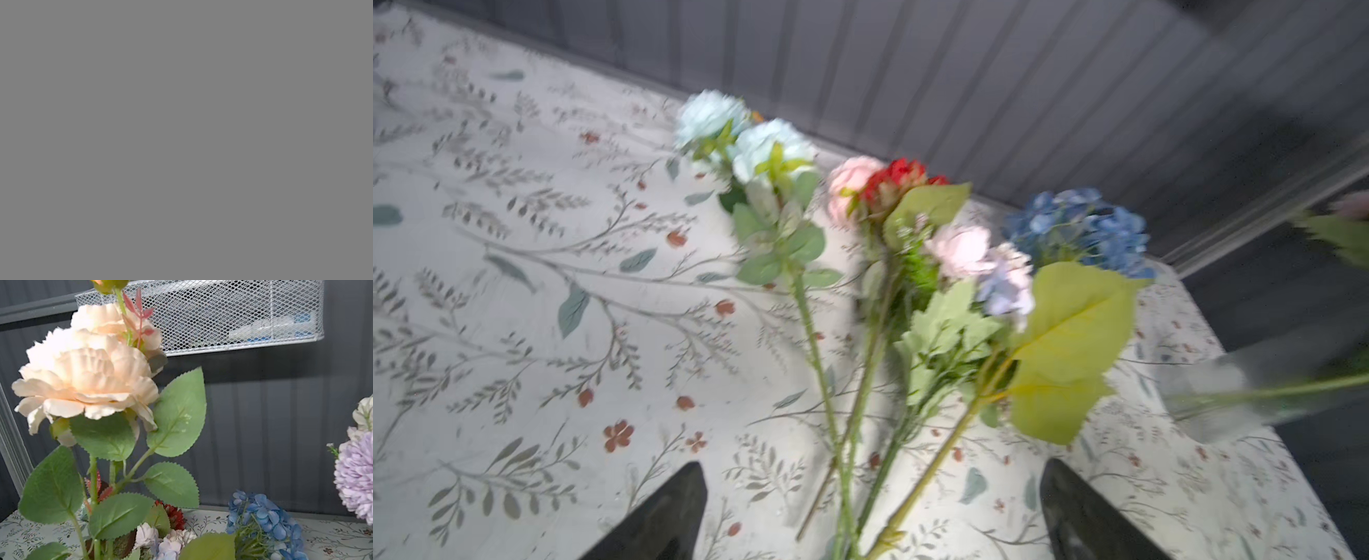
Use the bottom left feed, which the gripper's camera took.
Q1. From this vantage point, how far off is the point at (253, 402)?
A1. Close to 0.599 m.

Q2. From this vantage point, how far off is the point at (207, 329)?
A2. Close to 0.495 m.

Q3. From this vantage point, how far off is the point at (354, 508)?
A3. Close to 0.207 m.

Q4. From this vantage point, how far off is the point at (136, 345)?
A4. Close to 0.185 m.

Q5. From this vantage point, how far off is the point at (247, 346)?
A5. Close to 0.437 m.

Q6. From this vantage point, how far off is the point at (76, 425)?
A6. Close to 0.160 m.

